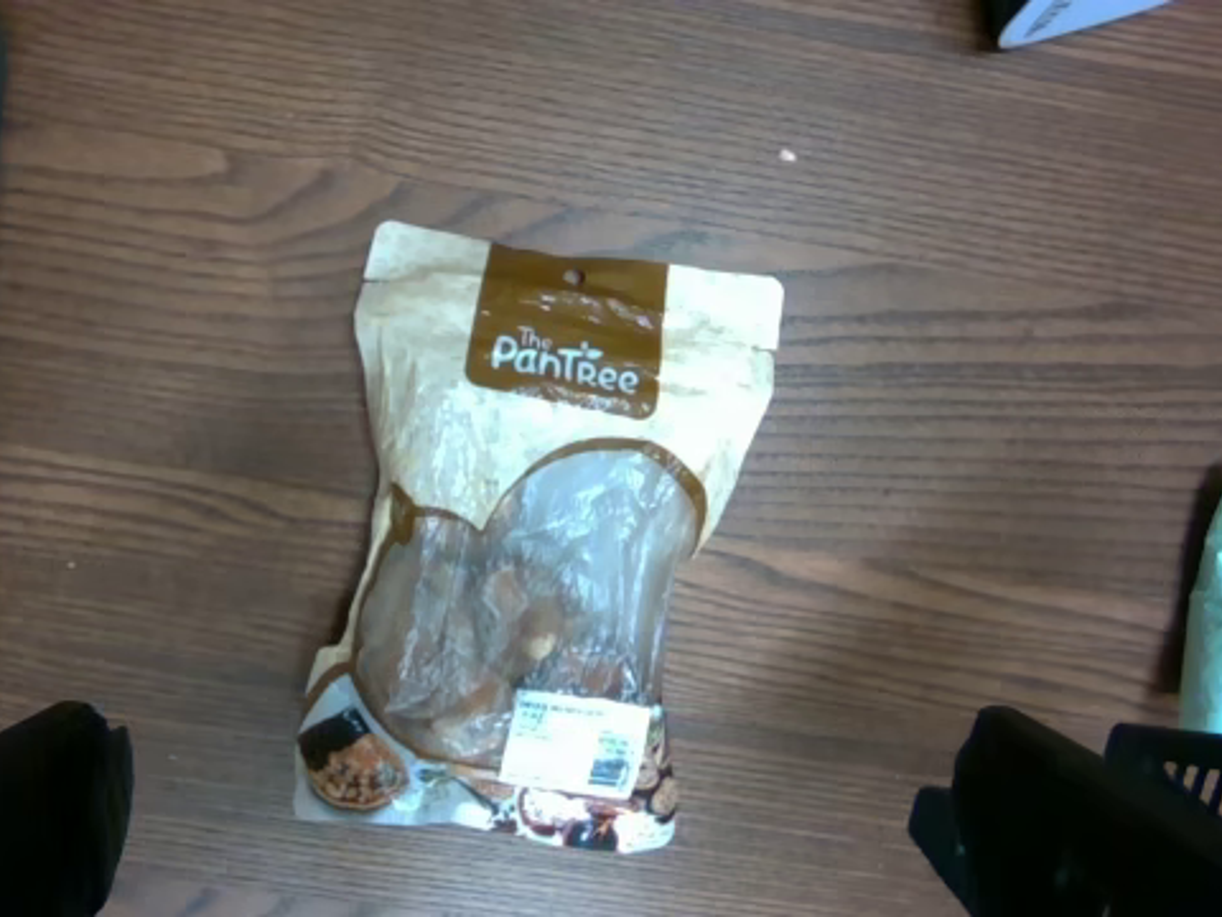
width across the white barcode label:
4.8cm
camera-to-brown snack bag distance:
29.7cm
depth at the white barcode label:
29.5cm
